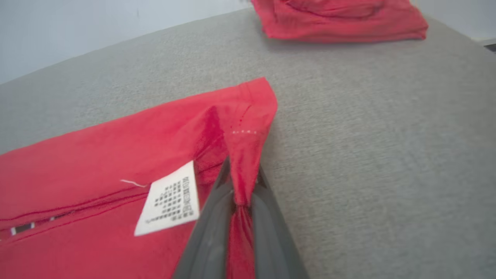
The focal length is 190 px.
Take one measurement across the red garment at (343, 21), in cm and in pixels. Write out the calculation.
Physical span ~ 16.2 cm
Endpoints: (261, 21), (425, 21)
Span in pixels = 425 - 261 = 164 px
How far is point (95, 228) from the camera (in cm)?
11.5
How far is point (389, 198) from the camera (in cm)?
10.6
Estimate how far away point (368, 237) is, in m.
0.10
